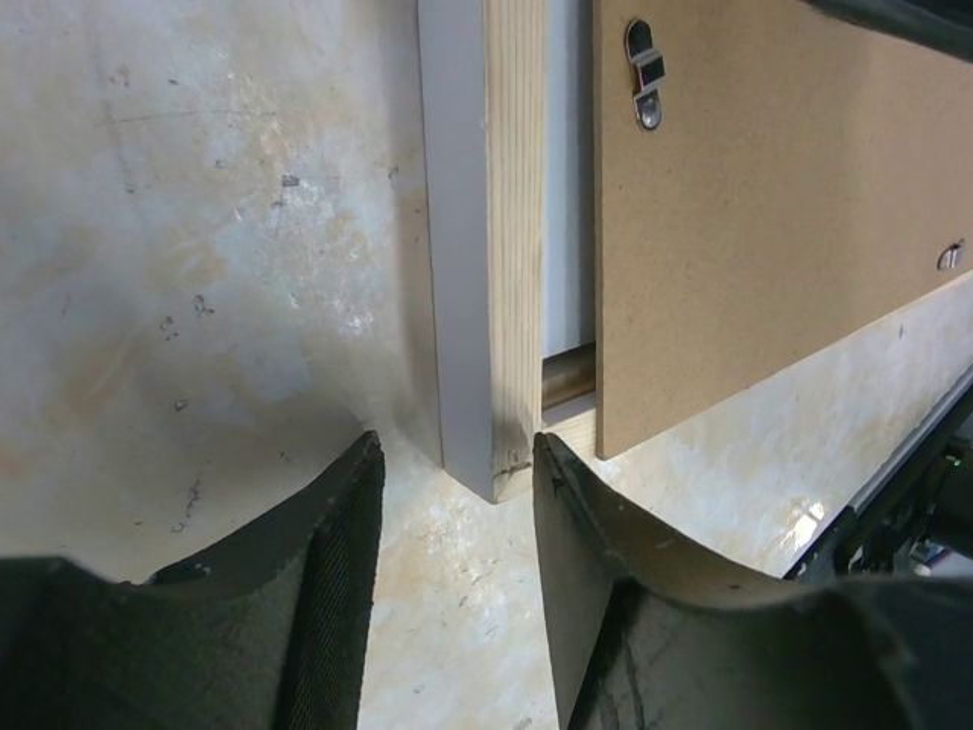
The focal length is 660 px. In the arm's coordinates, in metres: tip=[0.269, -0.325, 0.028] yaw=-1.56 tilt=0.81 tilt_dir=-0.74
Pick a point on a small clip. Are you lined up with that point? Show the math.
Small clip: pixel (953, 254)
Where the gripper would land if it went straight down: (423, 429)
Gap right in the image ≈ 0.241 m
Gap up in the image ≈ 0.027 m
Image right, in the arm's axes = (cos(yaw), sin(yaw)) = (cos(-1.56), sin(-1.56)) = (0.011, -1.000)
Image up, in the arm's axes = (-sin(yaw), cos(yaw)) = (1.000, 0.011)
Move = gap right × image right + gap up × image up = 0.241 × (0.011, -1.000) + 0.027 × (1.000, 0.011) = (0.030, -0.241) m
New position = tip + move = (0.269, -0.325) + (0.030, -0.241) = (0.299, -0.566) m
Distance to move = √(0.030² + (-0.241)²) = 0.243 m
Lined up (within 0.02 m)? 0.243 ≥ 0.02, so no
